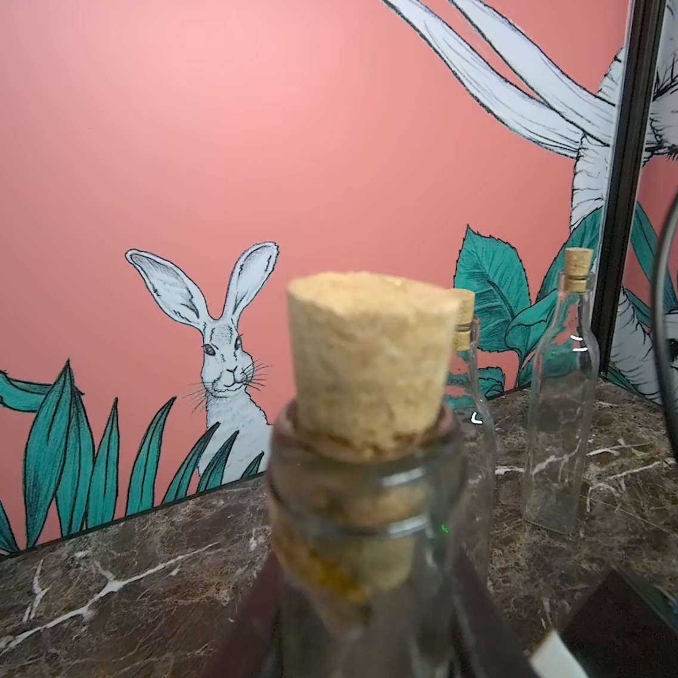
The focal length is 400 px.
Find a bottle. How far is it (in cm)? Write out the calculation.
Position in the image: (565, 363)
Endpoints: (552, 531), (575, 248)
Size in pixels = sqrt((575 - 552)^2 + (531 - 248)^2) = 284 px
Real size ≈ 27.4 cm
Depth = focal length * real size / size in pixels = 400 * 27.4 / 284 = 38.6 cm
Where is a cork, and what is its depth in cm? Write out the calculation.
Position in the image: (577, 256)
Endpoints: (579, 248), (579, 291)
Size in pixels = 291 - 248 = 43 px
Real size ≈ 3.6 cm
Depth = focal length * real size / size in pixels = 400 * 3.6 / 43 = 33.5 cm
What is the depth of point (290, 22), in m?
0.45
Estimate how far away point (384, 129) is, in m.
0.52
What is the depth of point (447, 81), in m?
0.54
